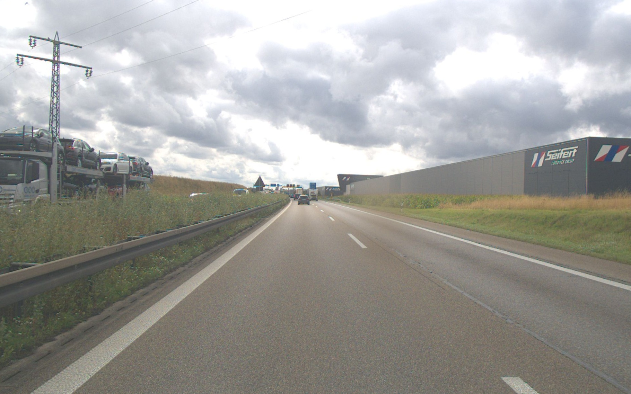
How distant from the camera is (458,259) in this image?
45.4 feet

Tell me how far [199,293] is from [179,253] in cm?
385

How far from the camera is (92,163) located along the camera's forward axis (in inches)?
1144

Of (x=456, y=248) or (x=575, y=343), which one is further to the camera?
(x=456, y=248)

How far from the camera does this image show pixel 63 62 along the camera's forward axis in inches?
2253

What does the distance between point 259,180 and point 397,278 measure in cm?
4809

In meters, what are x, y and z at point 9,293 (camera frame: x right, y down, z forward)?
(-2.85, 0.85, 5.23)

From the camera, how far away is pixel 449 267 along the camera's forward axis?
1223 cm

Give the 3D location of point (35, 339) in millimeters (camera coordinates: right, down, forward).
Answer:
(-2738, 1325, 5486)

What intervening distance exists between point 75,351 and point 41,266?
47.9 inches

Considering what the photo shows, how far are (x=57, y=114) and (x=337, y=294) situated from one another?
56477 millimetres

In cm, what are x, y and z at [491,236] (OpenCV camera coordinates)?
(698, 150, 2212)

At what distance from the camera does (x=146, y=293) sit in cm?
894

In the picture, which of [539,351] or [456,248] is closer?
[539,351]

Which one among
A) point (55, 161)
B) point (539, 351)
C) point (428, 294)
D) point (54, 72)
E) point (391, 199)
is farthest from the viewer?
point (391, 199)

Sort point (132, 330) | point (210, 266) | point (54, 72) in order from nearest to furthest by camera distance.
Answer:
point (132, 330), point (210, 266), point (54, 72)

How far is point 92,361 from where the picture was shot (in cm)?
512

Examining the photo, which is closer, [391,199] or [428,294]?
[428,294]

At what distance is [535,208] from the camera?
33.3 metres

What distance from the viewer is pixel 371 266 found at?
39.8 ft

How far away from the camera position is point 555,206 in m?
30.9

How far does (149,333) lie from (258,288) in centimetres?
316

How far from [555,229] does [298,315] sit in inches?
767
